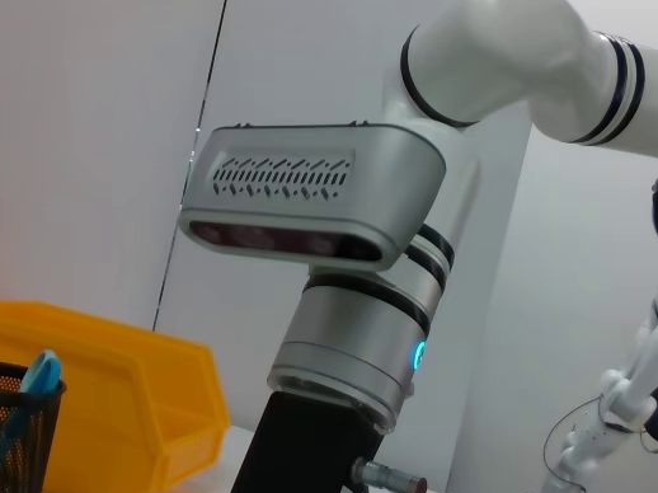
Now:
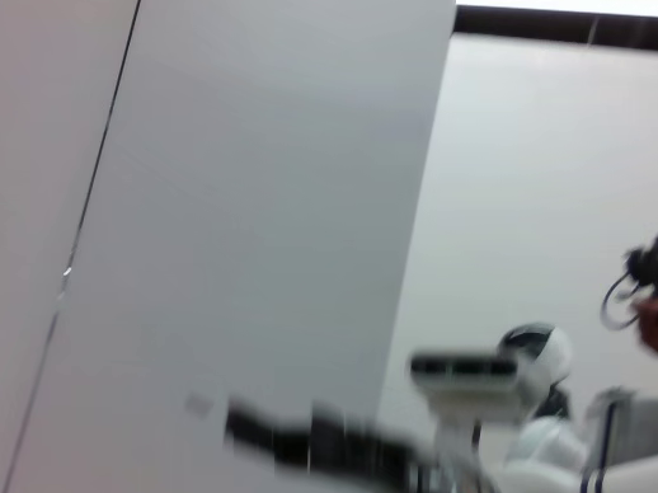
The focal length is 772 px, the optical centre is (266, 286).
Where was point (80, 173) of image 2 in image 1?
[213, 4]
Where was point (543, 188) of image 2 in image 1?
out of view
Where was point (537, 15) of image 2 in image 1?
out of view
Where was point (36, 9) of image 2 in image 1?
out of view
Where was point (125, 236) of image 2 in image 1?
[256, 68]
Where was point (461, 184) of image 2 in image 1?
[623, 12]
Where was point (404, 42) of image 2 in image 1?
out of view
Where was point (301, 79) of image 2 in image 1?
out of view
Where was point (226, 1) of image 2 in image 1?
out of view
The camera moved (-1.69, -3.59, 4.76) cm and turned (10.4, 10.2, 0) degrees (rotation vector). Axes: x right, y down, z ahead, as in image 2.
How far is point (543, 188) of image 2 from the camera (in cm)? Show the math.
Same point in image 1: out of view, so can't triangulate
Estimated depth ~ 248.5 cm
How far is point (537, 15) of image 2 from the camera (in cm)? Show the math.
Same point in image 1: out of view, so can't triangulate
Estimated depth ~ 374.5 cm
